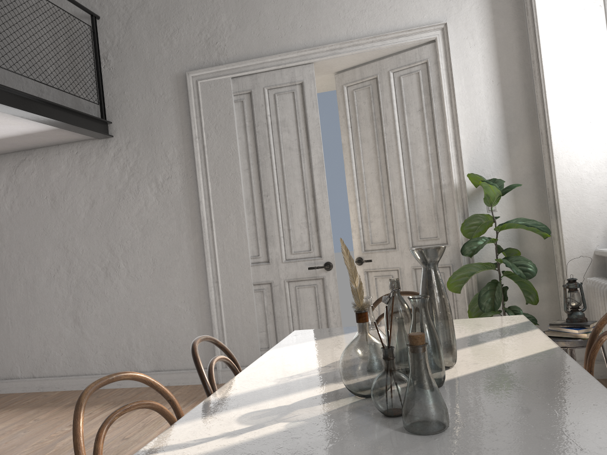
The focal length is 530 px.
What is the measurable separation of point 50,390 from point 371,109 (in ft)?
13.9

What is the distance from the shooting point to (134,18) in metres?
5.10

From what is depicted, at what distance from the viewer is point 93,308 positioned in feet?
17.1

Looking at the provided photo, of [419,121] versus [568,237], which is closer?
[568,237]

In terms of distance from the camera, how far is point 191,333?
4.98 meters

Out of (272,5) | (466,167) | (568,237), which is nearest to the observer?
(568,237)

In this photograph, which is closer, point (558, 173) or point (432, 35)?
point (558, 173)

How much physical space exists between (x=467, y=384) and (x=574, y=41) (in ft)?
11.2

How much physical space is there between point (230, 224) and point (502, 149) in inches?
96.9

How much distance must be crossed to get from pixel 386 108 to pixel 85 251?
3.23 meters

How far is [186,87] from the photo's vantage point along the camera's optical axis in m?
4.98

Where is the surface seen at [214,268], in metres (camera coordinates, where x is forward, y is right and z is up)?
(4.92, -0.83, -0.34)

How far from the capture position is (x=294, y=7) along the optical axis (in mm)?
4735

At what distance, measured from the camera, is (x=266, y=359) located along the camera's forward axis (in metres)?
2.07

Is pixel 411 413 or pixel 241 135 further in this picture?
pixel 241 135

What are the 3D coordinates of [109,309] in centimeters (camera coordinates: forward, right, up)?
(518, -191, -76)

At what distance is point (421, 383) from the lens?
1.15 m

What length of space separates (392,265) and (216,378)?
195 centimetres

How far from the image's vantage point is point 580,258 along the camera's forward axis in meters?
3.88

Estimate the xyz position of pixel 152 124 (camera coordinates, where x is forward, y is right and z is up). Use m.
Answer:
(5.06, -1.45, 1.03)

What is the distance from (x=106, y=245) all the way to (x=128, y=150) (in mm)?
961

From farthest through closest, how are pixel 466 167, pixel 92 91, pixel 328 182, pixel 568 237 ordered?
pixel 328 182 → pixel 92 91 → pixel 466 167 → pixel 568 237

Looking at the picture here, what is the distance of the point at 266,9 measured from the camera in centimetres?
480
